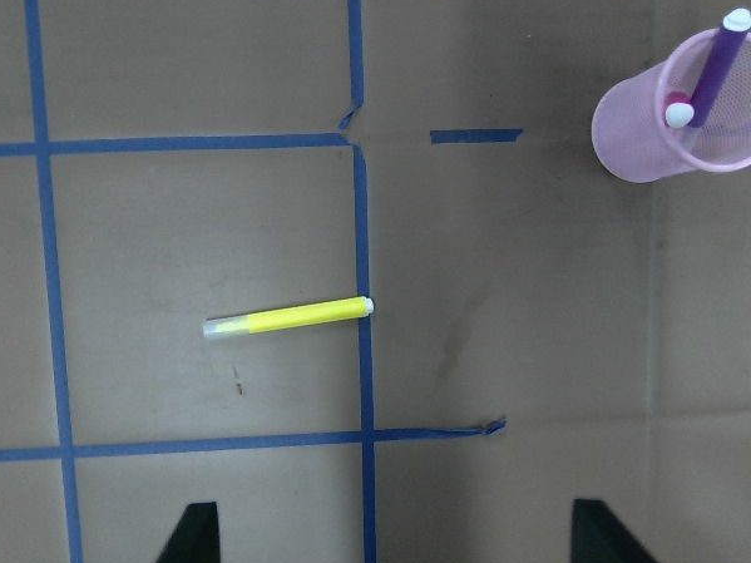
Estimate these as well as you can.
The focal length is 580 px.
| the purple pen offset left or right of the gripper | right 8.5 inches |
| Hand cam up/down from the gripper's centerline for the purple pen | up |
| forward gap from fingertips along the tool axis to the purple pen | 8.2 inches |
